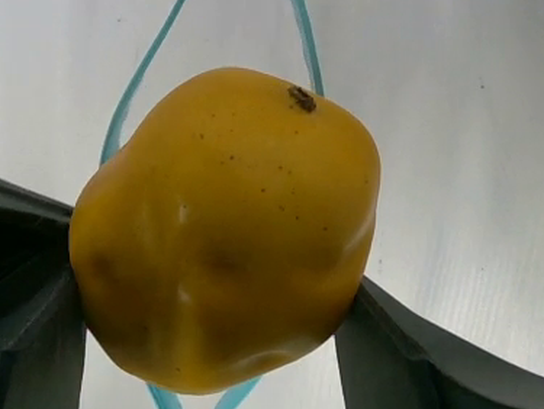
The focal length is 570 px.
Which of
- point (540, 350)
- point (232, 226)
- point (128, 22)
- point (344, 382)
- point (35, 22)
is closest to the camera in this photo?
point (232, 226)

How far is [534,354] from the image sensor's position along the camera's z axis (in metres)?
0.296

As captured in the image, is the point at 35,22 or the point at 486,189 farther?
the point at 35,22

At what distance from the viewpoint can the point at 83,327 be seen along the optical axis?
12.8cm

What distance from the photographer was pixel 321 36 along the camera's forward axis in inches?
12.96

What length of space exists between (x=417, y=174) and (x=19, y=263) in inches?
8.87

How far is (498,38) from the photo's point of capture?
0.938ft

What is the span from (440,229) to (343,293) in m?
0.207

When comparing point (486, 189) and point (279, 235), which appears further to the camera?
point (486, 189)

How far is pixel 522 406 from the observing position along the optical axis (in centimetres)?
6.3

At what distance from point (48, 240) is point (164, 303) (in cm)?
5.1

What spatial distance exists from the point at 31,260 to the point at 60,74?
1.089 ft

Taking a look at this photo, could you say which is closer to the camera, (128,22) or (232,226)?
(232,226)

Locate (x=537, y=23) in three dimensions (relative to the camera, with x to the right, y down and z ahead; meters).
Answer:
(0.124, -0.085, 0.277)

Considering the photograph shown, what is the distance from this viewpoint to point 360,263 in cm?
11.7

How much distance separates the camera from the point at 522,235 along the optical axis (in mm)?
291

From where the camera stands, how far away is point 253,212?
0.102 meters

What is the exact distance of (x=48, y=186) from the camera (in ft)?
1.501

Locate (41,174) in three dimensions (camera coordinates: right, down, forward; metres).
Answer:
(-0.193, -0.025, 0.460)

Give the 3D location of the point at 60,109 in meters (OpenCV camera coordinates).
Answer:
(-0.169, -0.076, 0.440)

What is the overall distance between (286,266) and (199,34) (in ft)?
0.965

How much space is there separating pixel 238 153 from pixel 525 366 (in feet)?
0.834

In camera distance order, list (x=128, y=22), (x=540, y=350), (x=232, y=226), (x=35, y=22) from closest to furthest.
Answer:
(x=232, y=226)
(x=540, y=350)
(x=128, y=22)
(x=35, y=22)
